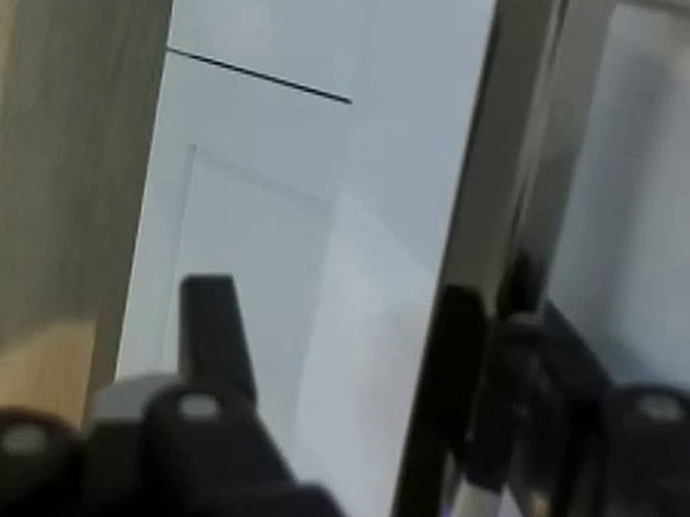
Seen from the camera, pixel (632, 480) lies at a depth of 0.118 m.
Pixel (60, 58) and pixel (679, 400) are 0.803 m apart.
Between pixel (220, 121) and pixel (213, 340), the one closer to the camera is pixel (213, 340).
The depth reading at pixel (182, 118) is 0.796 m.
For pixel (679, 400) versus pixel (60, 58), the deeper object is pixel (60, 58).
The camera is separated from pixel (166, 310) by 0.814 m.
